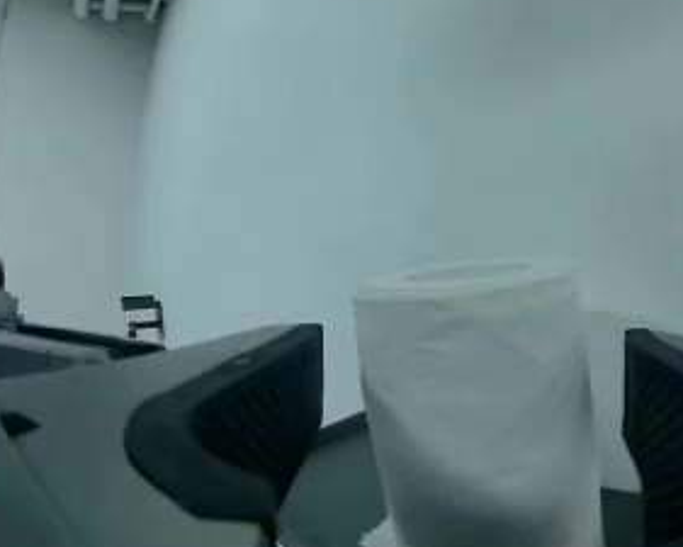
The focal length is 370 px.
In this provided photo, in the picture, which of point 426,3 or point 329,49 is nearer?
point 426,3

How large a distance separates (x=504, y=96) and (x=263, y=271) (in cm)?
30.4

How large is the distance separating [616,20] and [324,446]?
0.25m

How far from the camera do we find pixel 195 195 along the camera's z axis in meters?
0.66

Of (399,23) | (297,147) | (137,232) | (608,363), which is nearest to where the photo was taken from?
(608,363)

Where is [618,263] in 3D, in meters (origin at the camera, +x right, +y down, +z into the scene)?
(0.099, 0.003, 0.112)

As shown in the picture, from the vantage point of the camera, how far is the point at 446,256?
0.18m

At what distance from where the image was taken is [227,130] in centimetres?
50.6

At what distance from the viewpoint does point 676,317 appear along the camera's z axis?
9.7 centimetres

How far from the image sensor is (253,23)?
43.6 cm

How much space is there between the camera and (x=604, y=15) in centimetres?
9.4

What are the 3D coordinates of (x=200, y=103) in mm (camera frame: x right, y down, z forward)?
(-285, -300, 672)

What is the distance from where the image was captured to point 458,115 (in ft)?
0.55

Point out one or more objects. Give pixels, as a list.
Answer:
- white toilet paper roll [475,467]

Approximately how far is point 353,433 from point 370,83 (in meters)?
0.22

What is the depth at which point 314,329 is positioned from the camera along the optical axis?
10.6 centimetres

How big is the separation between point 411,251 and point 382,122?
0.08 metres

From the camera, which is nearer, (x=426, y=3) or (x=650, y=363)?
(x=650, y=363)
